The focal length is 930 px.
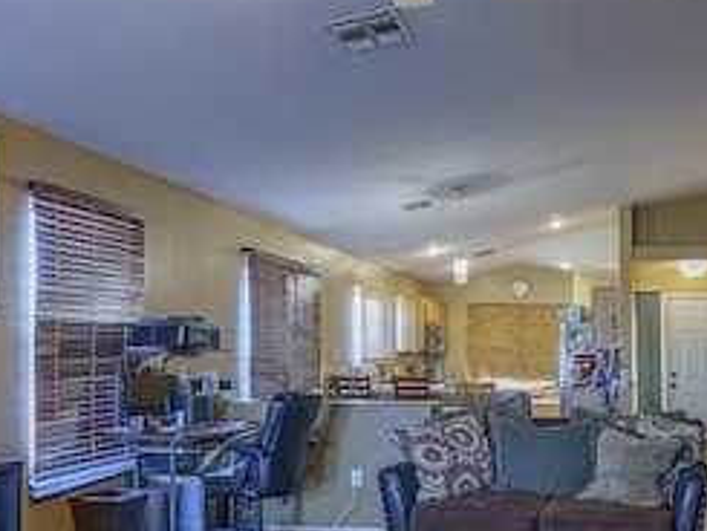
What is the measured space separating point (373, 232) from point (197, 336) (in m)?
3.92

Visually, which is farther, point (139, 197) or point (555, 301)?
point (555, 301)

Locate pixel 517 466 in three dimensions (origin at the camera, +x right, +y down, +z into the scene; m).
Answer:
(0.87, 1.07, 4.80)

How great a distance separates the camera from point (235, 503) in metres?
6.05

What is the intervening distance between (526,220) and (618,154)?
8.90ft

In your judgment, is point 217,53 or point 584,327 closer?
point 217,53

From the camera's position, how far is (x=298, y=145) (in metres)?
5.76

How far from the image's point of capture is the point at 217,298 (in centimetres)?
686

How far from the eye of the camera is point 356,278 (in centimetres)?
1064

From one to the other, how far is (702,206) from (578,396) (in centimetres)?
309

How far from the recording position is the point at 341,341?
1010 cm

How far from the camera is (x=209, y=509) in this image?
5.91 metres

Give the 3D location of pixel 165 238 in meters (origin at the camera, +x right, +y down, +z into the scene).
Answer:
(-1.20, -0.15, 6.16)

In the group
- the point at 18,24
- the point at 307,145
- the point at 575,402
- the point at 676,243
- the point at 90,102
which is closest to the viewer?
the point at 18,24

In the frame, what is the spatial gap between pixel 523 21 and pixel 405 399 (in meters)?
3.14

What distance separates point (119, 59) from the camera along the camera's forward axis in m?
4.12

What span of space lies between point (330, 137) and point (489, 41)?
4.49ft

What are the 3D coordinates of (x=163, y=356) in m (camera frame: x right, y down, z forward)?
(-1.16, 0.57, 5.75)

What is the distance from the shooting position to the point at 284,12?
396cm

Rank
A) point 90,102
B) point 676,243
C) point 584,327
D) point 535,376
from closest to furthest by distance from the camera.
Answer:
1. point 90,102
2. point 676,243
3. point 584,327
4. point 535,376

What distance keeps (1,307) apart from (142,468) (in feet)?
4.89

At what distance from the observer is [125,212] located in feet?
18.3

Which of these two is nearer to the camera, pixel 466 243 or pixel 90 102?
pixel 90 102
